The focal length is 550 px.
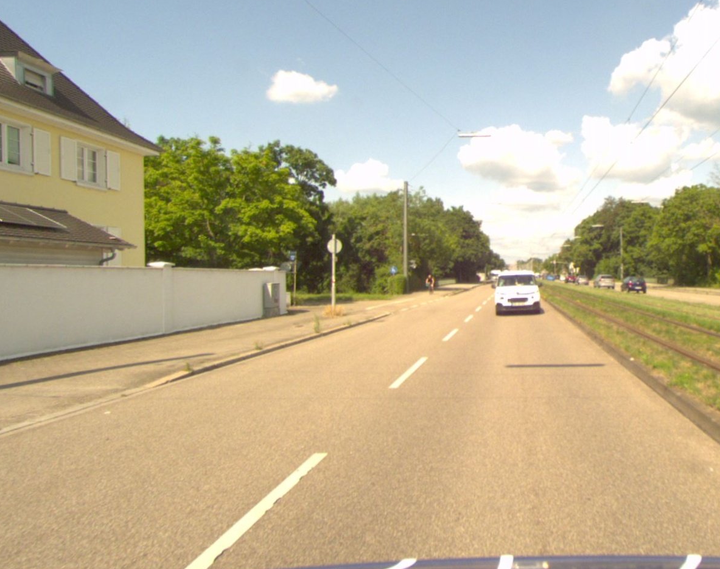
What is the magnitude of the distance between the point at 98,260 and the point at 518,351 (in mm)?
11386

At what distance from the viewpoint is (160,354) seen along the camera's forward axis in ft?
46.6

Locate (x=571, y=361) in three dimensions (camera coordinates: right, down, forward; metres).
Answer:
(3.98, 1.44, 9.73)

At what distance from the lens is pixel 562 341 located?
12.4m

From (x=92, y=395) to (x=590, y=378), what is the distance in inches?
302

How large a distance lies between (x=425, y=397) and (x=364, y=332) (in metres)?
10.7

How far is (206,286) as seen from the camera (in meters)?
19.9

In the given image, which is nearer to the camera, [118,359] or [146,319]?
[118,359]

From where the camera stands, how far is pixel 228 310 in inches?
836

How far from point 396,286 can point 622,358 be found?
43.1 metres

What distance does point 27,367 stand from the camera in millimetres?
12707

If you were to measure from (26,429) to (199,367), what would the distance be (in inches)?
156

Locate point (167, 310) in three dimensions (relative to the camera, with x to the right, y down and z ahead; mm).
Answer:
(-5068, 736, 17867)

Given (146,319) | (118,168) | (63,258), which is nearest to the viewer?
(63,258)

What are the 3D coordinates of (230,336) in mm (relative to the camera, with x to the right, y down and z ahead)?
(-3324, 1500, 17429)

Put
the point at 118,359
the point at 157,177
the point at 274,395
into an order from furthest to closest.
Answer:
the point at 157,177
the point at 118,359
the point at 274,395

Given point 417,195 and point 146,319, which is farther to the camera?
point 417,195

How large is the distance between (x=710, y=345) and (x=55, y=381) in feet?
38.2

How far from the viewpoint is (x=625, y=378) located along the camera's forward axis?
24.9ft

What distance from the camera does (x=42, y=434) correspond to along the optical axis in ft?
25.7

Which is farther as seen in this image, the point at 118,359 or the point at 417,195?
the point at 417,195

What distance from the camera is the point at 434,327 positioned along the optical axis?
1875 centimetres

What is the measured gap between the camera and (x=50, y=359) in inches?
547
